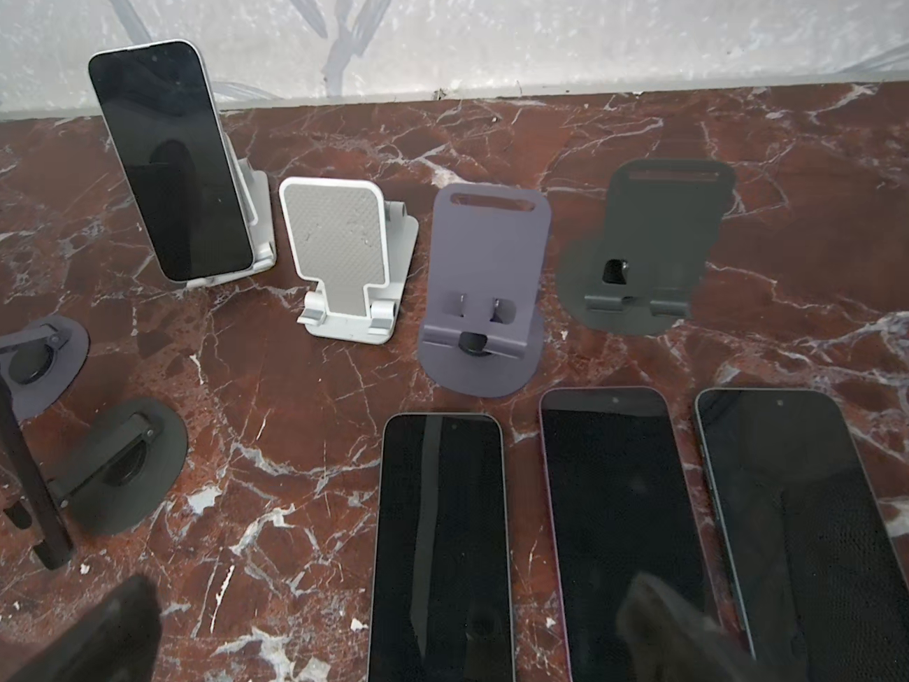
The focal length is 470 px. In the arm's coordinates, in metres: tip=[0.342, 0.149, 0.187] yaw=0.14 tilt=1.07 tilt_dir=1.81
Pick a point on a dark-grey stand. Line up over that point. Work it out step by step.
Dark-grey stand: pixel (628, 275)
Going straight down, the gripper lands at: (442, 640)
Offset right in the image ≈ 0.124 m
Offset up in the image ≈ 0.167 m
Image right, in the arm's axes = (cos(yaw), sin(yaw)) = (cos(0.14), sin(0.14)) = (0.990, 0.140)
Image up, in the arm's axes = (-sin(yaw), cos(yaw)) = (-0.140, 0.990)
Move = offset right · image right + offset up · image up = 0.124 · (0.990, 0.140) + 0.167 · (-0.140, 0.990) = (0.099, 0.183) m
Target = tip + move = (0.342, 0.149) + (0.099, 0.183) = (0.441, 0.332) m
Distance to move = √(0.099² + 0.183²) = 0.208 m
Already lined up (within 0.02 m)? 0.208 ≥ 0.02, so no
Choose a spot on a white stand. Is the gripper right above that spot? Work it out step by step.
White stand: pixel (354, 231)
Going straight down, the gripper lands at: (442, 640)
Offset right in the image ≈ -0.035 m
Offset up in the image ≈ 0.197 m
Image right, in the arm's axes = (cos(yaw), sin(yaw)) = (cos(0.14), sin(0.14)) = (0.990, 0.140)
Image up, in the arm's axes = (-sin(yaw), cos(yaw)) = (-0.140, 0.990)
Move = offset right · image right + offset up · image up = -0.035 · (0.990, 0.140) + 0.197 · (-0.140, 0.990) = (-0.062, 0.190) m
Target = tip + move = (0.342, 0.149) + (-0.062, 0.190) = (0.280, 0.339) m
Distance to move = √((-0.062)² + 0.190²) = 0.200 m
Lined up (within 0.02 m)? 0.200 ≥ 0.02, so no
